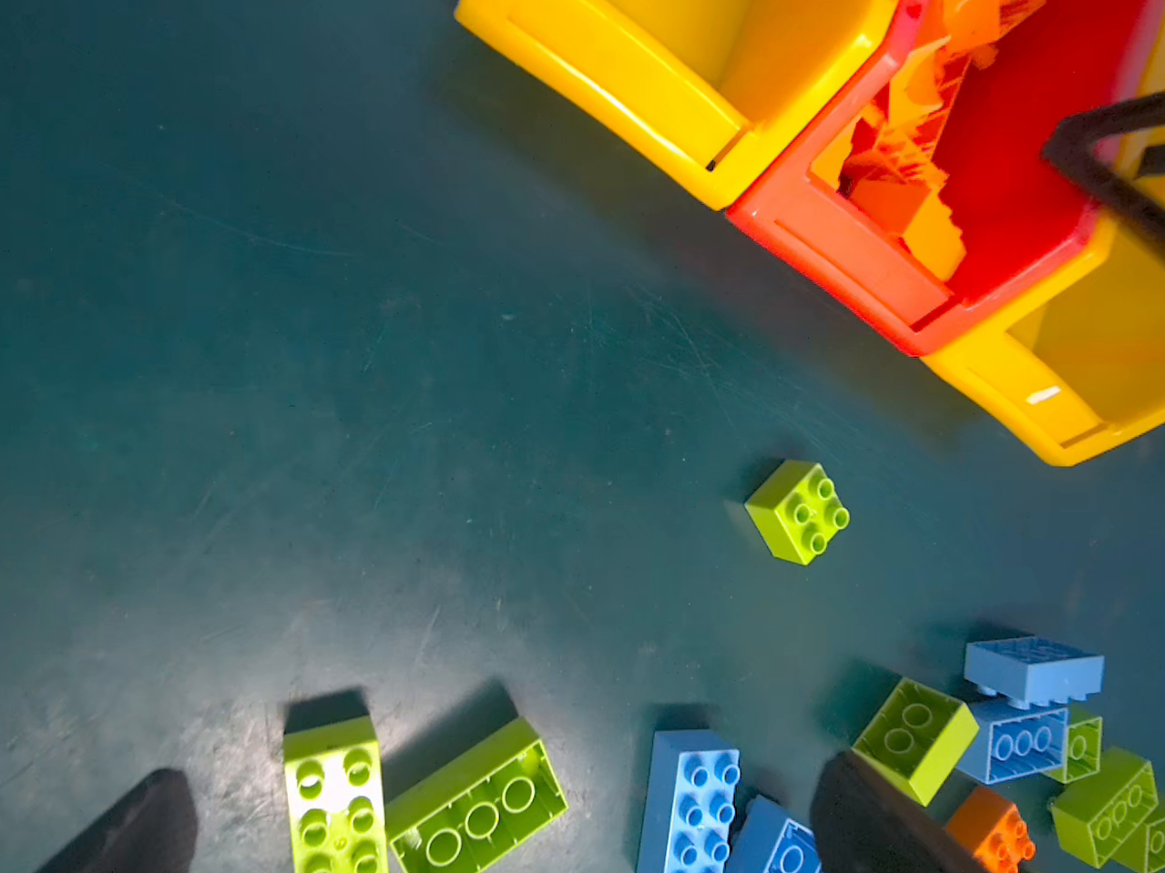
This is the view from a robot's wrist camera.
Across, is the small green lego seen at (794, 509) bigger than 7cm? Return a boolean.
false

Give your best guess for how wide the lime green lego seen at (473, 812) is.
The real-world width of the lime green lego seen at (473, 812) is close to 3.8cm.

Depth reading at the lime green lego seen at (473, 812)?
The camera is separated from the lime green lego seen at (473, 812) by 22.9cm.

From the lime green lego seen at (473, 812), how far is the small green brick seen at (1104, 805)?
As the crow flies, the lime green lego seen at (473, 812) to the small green brick seen at (1104, 805) is 39.7cm.

